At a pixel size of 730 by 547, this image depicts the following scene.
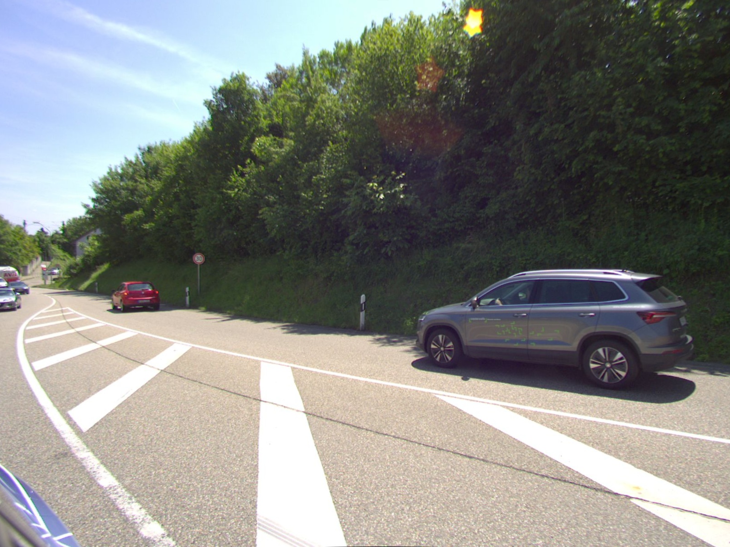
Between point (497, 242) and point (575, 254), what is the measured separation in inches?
108

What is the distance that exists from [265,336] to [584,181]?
9.79 metres

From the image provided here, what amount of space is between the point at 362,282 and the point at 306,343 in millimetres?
4918

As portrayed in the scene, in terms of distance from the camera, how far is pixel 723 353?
540 cm

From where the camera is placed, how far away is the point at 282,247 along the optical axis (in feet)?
79.0

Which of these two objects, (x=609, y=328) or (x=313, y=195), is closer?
(x=609, y=328)

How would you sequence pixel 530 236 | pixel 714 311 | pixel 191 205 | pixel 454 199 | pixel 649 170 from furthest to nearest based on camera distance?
1. pixel 191 205
2. pixel 454 199
3. pixel 530 236
4. pixel 649 170
5. pixel 714 311

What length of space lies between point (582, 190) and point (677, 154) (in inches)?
110

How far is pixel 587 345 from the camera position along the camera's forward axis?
6204 millimetres

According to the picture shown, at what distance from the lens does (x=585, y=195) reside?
11840 millimetres

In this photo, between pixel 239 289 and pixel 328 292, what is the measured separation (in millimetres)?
7317

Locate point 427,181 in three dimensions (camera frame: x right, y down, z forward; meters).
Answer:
(2.24, -3.20, 16.24)

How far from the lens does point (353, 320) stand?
582 inches

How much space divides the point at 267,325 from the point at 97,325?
7.20 m

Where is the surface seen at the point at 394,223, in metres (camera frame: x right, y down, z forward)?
(1.05, -1.71, 15.88)

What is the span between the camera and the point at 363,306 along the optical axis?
49.5ft

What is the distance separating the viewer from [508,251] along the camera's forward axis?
1267 centimetres

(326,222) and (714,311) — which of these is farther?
(326,222)

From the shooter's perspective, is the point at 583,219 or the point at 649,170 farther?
the point at 583,219

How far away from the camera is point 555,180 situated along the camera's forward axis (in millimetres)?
12798

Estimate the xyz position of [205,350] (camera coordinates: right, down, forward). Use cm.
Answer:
(-373, 177, 1089)

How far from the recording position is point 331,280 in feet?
59.3

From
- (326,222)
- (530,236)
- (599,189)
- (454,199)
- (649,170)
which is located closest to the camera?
(649,170)
